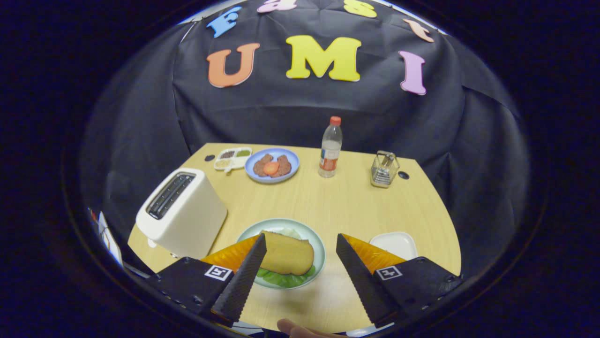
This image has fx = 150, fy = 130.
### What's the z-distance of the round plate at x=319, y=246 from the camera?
about 30.9 centimeters

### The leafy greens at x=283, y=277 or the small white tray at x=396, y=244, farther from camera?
the small white tray

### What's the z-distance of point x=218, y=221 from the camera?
about 32.9 centimeters

